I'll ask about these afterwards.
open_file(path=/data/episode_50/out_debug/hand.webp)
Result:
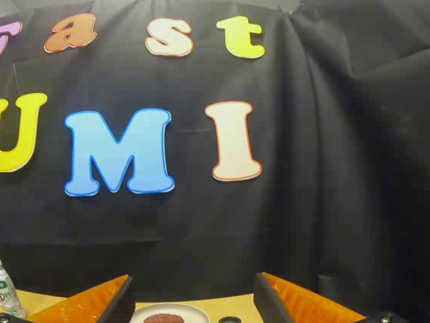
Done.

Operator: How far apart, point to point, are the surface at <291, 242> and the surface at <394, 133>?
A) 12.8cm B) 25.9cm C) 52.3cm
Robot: C
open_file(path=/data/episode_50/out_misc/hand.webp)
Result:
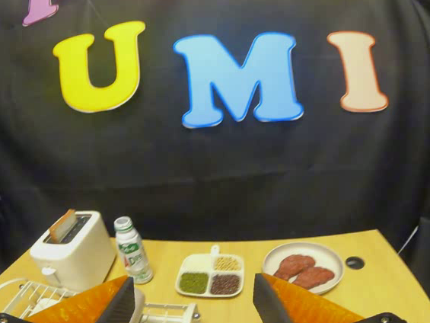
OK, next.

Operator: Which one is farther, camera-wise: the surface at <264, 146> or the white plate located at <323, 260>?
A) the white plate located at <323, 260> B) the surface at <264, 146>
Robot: B
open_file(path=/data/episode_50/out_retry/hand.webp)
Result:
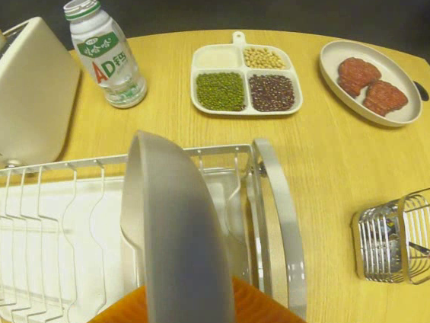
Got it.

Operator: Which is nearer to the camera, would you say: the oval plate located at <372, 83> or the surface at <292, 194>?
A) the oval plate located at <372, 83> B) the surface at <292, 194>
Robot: B
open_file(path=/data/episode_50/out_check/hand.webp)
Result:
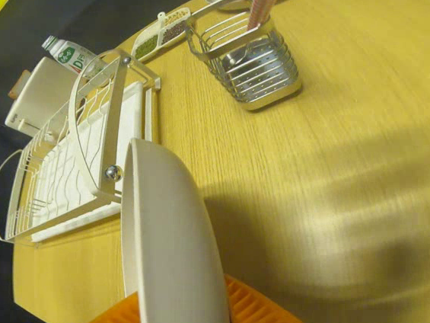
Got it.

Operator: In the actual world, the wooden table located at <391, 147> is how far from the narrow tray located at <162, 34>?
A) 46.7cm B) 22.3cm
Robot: A
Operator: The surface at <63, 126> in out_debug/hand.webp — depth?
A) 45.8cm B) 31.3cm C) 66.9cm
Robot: C
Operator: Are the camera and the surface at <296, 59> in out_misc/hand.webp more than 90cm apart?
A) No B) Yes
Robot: A
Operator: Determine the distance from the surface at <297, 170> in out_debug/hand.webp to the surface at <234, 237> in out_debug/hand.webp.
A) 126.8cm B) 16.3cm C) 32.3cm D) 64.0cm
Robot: C
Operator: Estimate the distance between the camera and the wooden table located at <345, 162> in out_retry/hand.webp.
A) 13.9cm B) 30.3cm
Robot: B
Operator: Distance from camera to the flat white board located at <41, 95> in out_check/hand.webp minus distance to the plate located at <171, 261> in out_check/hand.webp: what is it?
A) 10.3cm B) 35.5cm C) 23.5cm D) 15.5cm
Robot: B
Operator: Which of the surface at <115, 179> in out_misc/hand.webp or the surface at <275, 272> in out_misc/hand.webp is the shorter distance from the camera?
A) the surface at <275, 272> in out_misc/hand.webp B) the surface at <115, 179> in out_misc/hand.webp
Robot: A
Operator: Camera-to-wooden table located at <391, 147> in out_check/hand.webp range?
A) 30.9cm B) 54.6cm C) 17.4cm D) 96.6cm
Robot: C
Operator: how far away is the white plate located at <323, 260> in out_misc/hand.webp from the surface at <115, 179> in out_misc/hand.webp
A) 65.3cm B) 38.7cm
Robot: A
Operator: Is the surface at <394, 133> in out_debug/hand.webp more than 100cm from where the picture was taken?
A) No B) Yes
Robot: A
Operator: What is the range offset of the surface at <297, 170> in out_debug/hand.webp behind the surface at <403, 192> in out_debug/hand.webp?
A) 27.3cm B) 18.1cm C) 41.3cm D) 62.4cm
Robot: A
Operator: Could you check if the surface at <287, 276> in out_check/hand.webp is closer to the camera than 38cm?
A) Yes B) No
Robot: A
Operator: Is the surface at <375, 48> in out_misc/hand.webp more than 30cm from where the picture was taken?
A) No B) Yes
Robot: B
